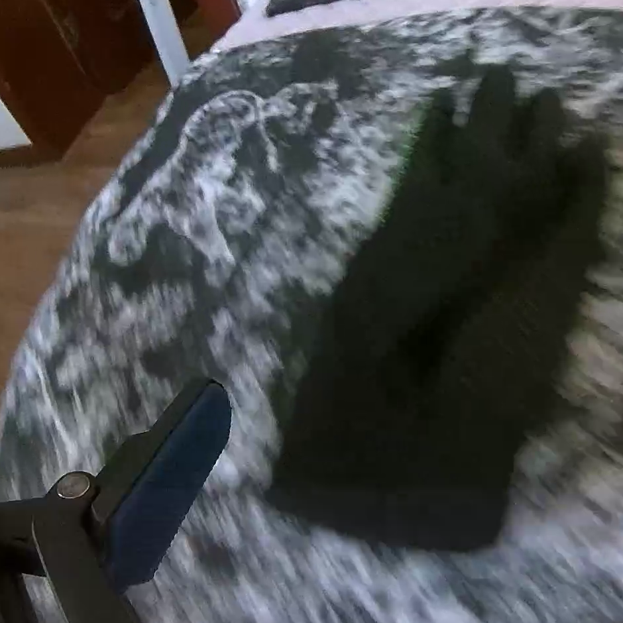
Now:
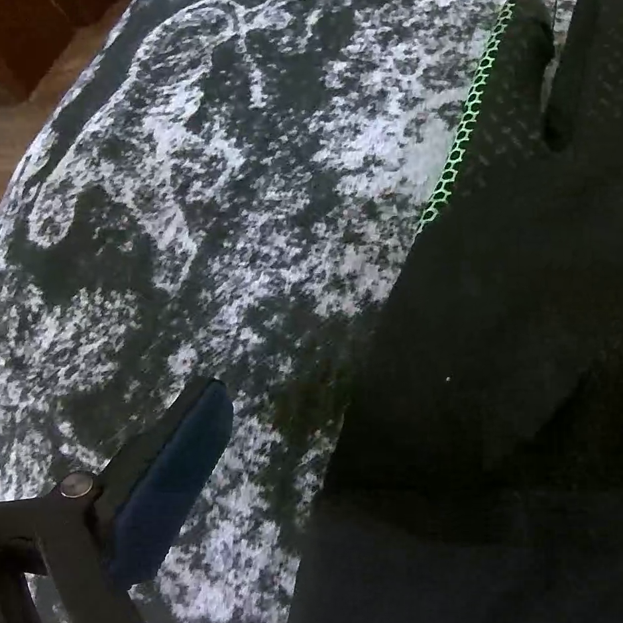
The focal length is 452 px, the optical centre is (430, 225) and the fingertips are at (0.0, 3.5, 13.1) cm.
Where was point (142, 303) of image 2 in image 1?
[198, 295]
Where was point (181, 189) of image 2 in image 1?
[223, 224]
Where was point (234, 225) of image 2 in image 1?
[258, 244]
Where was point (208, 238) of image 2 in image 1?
[242, 252]
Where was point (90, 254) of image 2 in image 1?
[158, 266]
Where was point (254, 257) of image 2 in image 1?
[270, 262]
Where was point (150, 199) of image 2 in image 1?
[202, 230]
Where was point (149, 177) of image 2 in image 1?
[200, 217]
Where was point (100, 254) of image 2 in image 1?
[166, 265]
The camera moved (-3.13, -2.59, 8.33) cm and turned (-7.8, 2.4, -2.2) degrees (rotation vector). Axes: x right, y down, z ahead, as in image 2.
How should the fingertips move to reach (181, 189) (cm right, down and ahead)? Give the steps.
Match in image 1: (223, 224)
Lens distortion: large, but it has little effect on this depth
Corrected for the turn = (223, 224) rotated by (7.8, -2.4, 2.2) degrees = (199, 153)
Parallax in y = 153 - 189 = -36 px
Pixels from centre = 153 - 225 = -72 px
Depth = (focal length * move down - pixels from centre * move ahead) / parallax = (452 * (-2.59) - (-72) * 8.33) / (-36) = (-1170.68 - (-599.76)) / (-36) = -570.92 / (-36) = 15.9 cm
Right of the camera: about -9.9 cm
Down from the camera: about -1.4 cm
Offset = (right, down, depth) - fingertips = (-9.9, -1.4, 15.9) - (0.0, 3.5, 13.1) = (-9.9, -4.9, 2.8) cm
If I closed now, would that point be between the fingertips? no
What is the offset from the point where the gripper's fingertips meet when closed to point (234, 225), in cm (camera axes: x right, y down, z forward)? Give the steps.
Match in image 1: (258, 244)
Lens distortion: large, but it has little effect on this depth
Corrected for the turn = (258, 244) rotated by (7.8, -2.4, 2.2) degrees = (236, 175)
Parallax in y = 175 - 225 = -50 px
Pixels from centre = 175 - 225 = -50 px
Depth = (focal length * move down - pixels from centre * move ahead) / parallax = (452 * (-2.59) - (-50) * 8.33) / (-50) = (-1170.68 - (-416.5)) / (-50) = -754.18 / (-50) = 15.1 cm
Right of the camera: about -7.0 cm
Down from the camera: about 0.0 cm
Offset = (right, down, depth) - fingertips = (-7.0, 0.0, 15.1) - (0.0, 3.5, 13.1) = (-7.0, -3.5, 2.0) cm
If I closed now, would that point be between the fingertips? no
